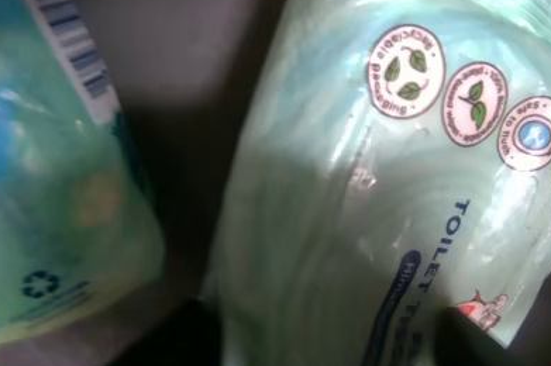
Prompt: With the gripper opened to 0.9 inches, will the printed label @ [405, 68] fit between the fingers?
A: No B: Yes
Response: B: Yes

